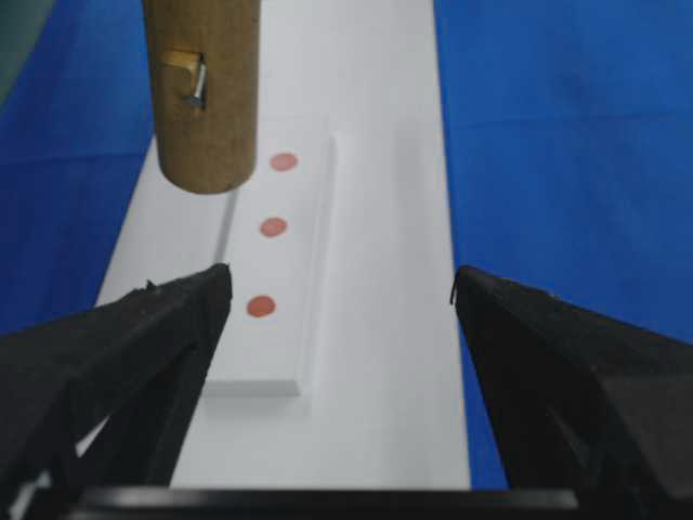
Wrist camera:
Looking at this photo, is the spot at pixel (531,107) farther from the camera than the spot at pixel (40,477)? Yes.
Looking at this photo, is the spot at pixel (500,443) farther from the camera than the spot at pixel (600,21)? No.
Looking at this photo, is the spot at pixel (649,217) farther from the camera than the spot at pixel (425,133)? No.
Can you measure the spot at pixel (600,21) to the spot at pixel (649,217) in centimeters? The actual distance between the spot at pixel (600,21) and the spot at pixel (649,217) is close to 23.4 cm.
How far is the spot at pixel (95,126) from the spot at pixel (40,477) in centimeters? In the real scene, the spot at pixel (95,126) and the spot at pixel (40,477) are separated by 53.4 cm, point to point.
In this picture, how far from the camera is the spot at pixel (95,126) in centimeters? The estimated depth of the spot at pixel (95,126) from the camera is 57.7 cm.
